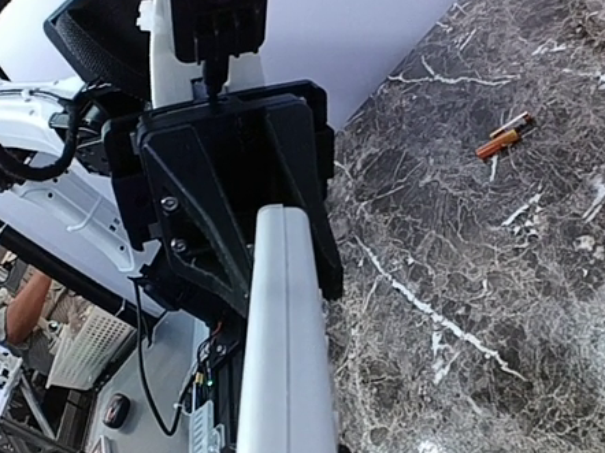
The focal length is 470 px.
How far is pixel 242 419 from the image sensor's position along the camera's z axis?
0.253 ft

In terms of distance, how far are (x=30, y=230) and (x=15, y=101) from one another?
522 mm

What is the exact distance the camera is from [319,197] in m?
0.161

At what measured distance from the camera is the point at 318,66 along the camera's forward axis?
70.7cm

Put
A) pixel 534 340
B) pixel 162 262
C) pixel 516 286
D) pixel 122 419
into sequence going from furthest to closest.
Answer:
1. pixel 122 419
2. pixel 162 262
3. pixel 516 286
4. pixel 534 340

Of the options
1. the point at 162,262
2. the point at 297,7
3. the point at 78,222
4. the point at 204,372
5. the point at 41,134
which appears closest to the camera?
the point at 41,134

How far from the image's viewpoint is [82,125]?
11.39 inches

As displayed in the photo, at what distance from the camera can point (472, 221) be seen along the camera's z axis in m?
0.379

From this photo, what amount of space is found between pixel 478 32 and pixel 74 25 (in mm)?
509

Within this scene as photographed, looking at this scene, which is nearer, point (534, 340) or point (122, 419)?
point (534, 340)

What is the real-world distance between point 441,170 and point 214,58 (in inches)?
13.14

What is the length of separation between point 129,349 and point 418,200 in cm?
74.6

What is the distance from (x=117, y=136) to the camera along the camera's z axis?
18.7 cm

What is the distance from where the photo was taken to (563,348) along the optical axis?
24.9 cm

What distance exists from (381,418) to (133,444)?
1.606 ft

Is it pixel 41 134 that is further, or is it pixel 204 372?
pixel 204 372

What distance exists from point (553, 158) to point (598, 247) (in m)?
0.100

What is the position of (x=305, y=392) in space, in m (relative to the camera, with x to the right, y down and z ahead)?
(0.001, 0.029, 0.080)

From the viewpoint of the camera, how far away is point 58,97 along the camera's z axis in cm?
32.2

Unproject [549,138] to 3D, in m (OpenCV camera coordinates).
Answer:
(0.208, -0.073, 0.353)

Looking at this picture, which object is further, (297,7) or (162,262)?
(297,7)

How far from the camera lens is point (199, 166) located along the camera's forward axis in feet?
0.529

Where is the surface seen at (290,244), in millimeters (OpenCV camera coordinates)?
(-3, 5, 125)
